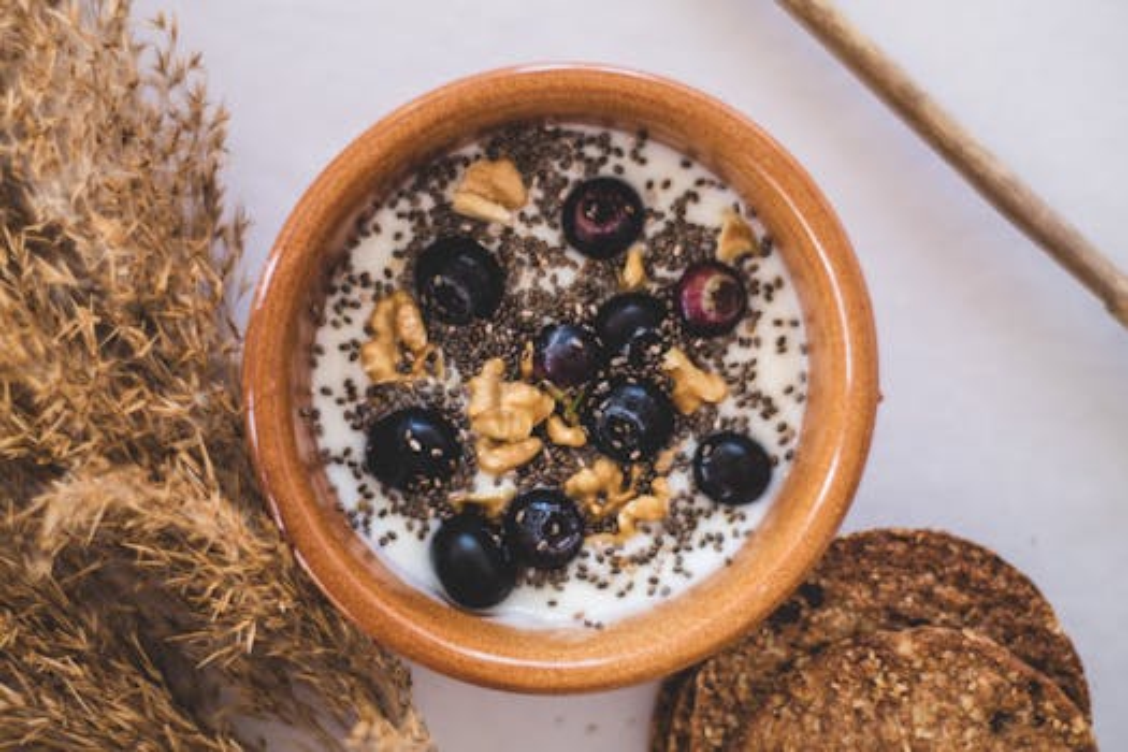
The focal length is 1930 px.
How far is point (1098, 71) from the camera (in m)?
0.408
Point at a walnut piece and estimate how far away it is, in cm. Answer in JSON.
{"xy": [505, 417], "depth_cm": 36.6}
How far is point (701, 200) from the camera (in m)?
0.368
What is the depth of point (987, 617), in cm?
39.1
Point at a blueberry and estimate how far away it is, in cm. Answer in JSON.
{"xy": [471, 561], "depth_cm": 36.2}
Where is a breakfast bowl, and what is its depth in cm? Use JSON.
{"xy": [613, 155], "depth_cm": 36.8}
